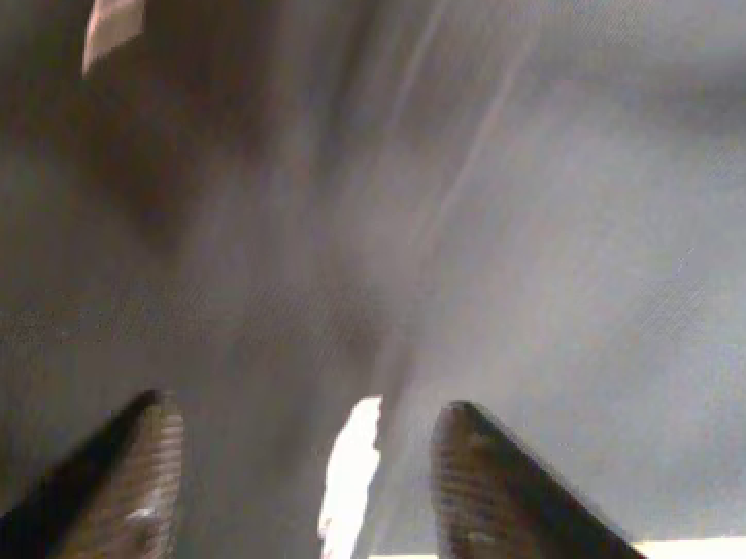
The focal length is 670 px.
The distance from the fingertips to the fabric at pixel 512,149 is 8.1 cm.
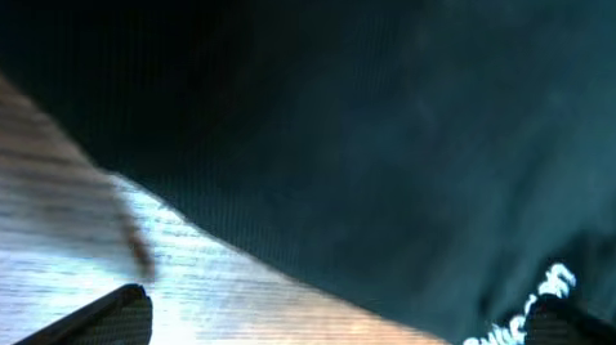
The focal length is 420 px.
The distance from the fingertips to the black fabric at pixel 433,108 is 5.1 cm.
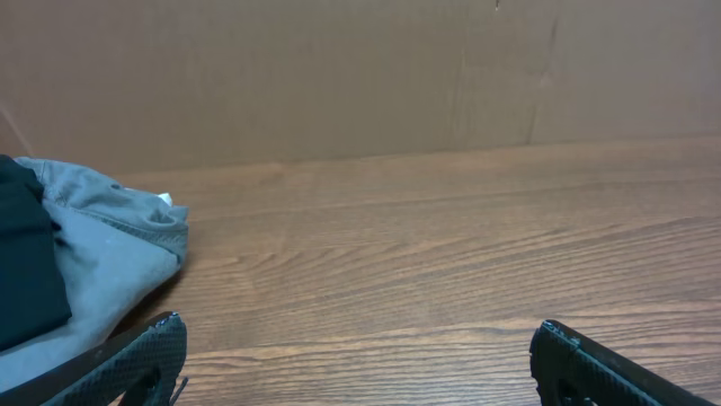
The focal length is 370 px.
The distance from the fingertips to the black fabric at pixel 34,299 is 25.4 cm.
